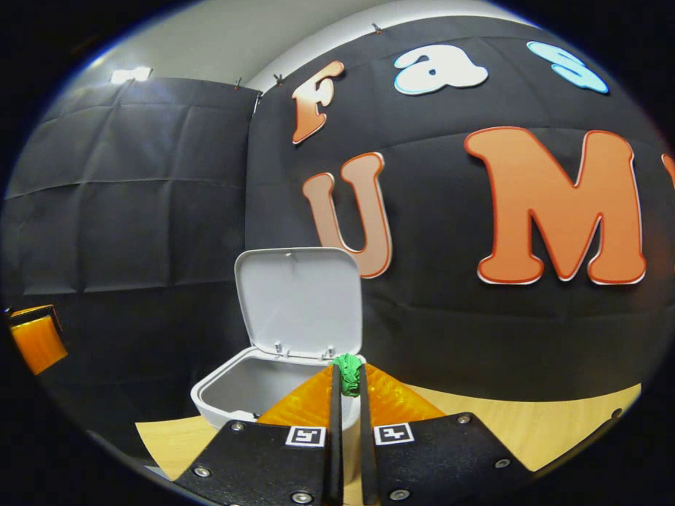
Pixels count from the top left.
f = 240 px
### Judge whether the grey bin at (235,388) lies more than 20 cm away from the camera. (Y/N)
Y

### Which is nearest the camera out of the lid at (300,300) and the spot at (299,197)?
lid at (300,300)

### At what distance from the camera does the spot at (171,282) appear in cm? Just the number.
65.6

